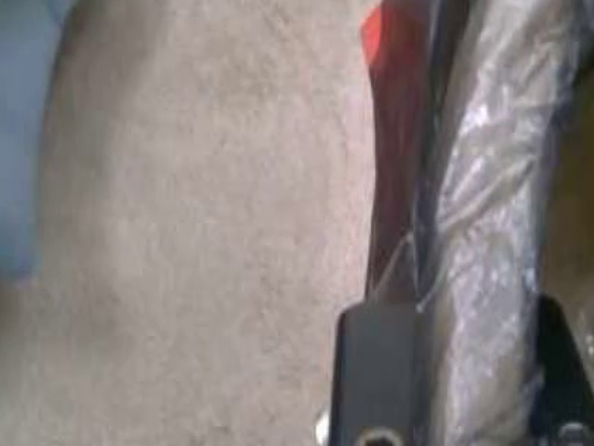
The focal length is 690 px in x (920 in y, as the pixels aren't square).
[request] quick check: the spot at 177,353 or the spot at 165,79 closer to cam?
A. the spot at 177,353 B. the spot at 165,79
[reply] A.
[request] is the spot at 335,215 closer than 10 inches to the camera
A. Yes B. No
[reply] B.
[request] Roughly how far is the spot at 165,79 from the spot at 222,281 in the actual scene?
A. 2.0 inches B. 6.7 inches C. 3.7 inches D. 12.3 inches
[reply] B.
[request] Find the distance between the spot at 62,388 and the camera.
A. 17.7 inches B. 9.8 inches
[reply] A.
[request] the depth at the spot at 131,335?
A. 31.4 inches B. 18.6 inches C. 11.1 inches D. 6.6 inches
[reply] B.
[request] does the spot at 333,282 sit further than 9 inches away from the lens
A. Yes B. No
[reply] A.
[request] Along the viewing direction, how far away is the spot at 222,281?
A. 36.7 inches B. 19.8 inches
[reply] B.
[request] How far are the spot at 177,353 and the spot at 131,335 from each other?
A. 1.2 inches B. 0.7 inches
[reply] A.
